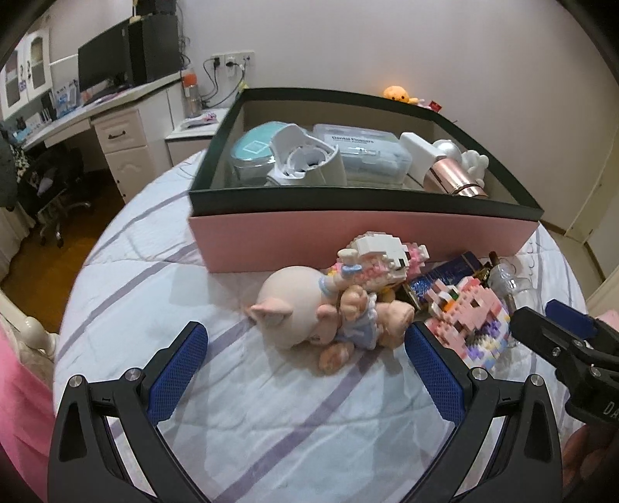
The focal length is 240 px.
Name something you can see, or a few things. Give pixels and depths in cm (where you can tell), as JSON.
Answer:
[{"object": "chair", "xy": [54, 186]}, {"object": "pink pig doll", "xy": [306, 313], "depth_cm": 9.5}, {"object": "monitor", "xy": [105, 66]}, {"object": "pink brick model", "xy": [472, 313], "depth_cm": 9.8}, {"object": "clear glass bottle", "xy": [507, 283]}]

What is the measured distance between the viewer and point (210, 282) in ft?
0.44

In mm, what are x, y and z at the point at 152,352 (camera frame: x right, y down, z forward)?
(-80, 52, 100)

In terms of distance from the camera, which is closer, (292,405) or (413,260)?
(292,405)

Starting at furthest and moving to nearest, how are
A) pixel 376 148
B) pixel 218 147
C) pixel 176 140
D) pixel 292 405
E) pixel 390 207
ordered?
pixel 176 140
pixel 376 148
pixel 218 147
pixel 390 207
pixel 292 405

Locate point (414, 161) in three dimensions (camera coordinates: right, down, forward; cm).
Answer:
(10.5, -8.9, 19.8)

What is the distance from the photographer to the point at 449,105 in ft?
3.29

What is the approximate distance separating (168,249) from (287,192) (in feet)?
0.32

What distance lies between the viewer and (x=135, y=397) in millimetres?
51

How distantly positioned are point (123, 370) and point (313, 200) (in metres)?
0.14

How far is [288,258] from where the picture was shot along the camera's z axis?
13.6 centimetres

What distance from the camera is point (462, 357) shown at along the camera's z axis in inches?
3.65

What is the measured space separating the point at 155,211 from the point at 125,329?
0.338ft

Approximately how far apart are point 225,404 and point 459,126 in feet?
5.43

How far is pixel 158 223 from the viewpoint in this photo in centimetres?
16.0

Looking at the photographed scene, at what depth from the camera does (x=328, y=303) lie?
0.321 feet

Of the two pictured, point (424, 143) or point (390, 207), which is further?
point (424, 143)

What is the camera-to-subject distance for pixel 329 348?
0.11m
